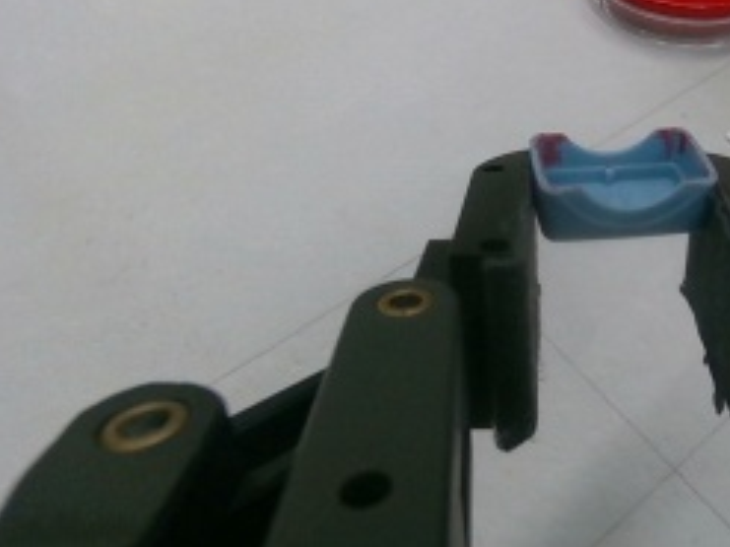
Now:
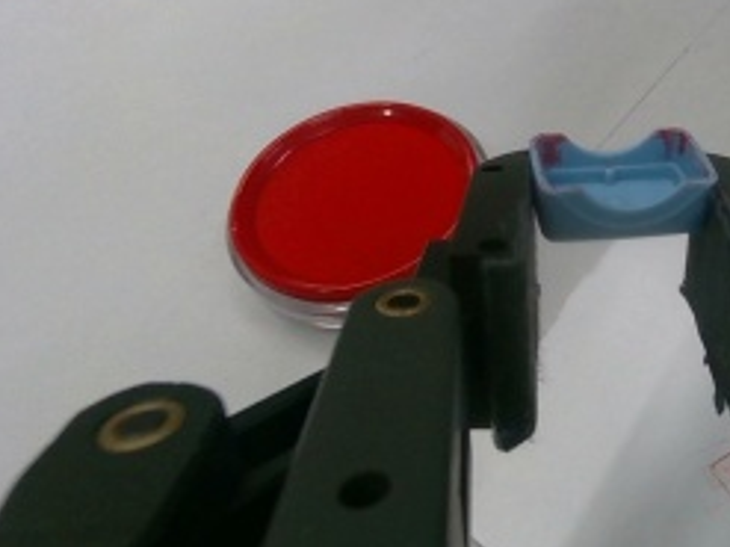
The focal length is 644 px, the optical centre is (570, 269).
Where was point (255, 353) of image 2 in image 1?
[600, 46]
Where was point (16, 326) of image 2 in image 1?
[424, 1]
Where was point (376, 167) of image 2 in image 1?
out of view
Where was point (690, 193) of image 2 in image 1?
on the gripper
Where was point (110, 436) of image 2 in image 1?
on the gripper
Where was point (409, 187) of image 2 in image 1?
out of view
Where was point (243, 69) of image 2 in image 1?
out of view
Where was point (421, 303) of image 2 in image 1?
on the gripper
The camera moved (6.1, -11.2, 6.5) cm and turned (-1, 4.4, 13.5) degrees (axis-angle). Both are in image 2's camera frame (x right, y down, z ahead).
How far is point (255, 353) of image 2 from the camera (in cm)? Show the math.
Match in image 1: (600, 46)
Lens distortion: small
With the camera's turn undone = (600, 46) rotated by (1, -4.4, -13.5) degrees = (496, 38)
Shift in y = 38 - 353 = -315 px
Pixels from centre = 38 - 269 = -231 px
Depth = (focal length * move down - pixels from centre * move ahead) / shift = (644 * (-11.2) - (-231) * 6.5) / (-315) = (-7212.8 - (-1501.5)) / (-315) = -5711.3 / (-315) = 18.1 cm
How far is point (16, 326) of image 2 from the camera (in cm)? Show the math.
Match in image 1: (424, 1)
Lens distortion: small
With the camera's turn undone = (424, 1) rotated by (1, -4.4, -13.5) degrees = (308, 30)
Shift in y = 30 - 326 = -296 px
Pixels from centre = 30 - 269 = -239 px
Depth = (focal length * move down - pixels from centre * move ahead) / shift = (644 * (-11.2) - (-239) * 6.5) / (-296) = (-7212.8 - (-1553.5)) / (-296) = -5659.3 / (-296) = 19.1 cm
